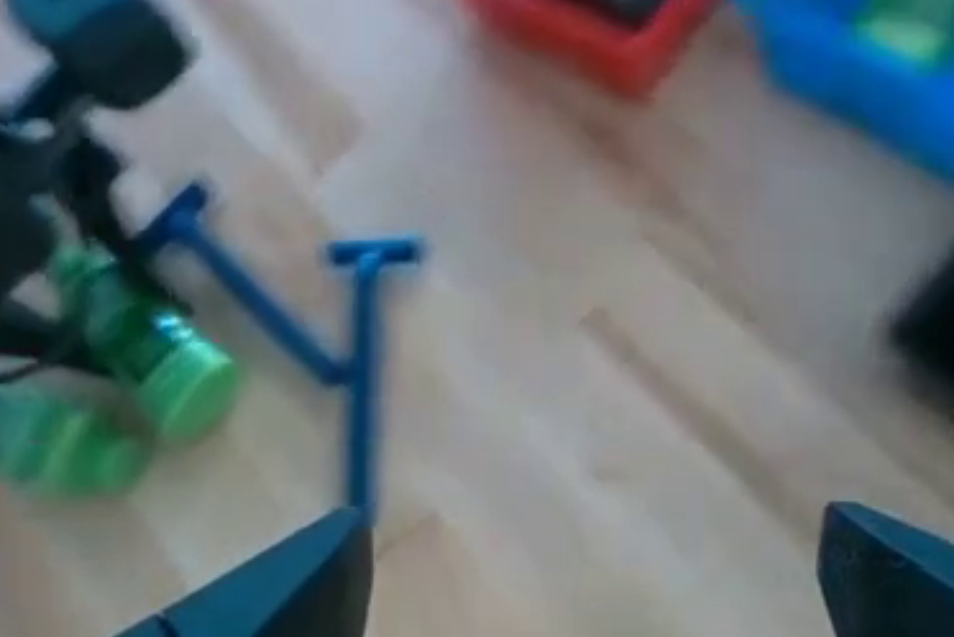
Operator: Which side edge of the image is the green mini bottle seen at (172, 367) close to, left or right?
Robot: Left.
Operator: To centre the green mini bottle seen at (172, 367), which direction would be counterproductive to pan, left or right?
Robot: Right.
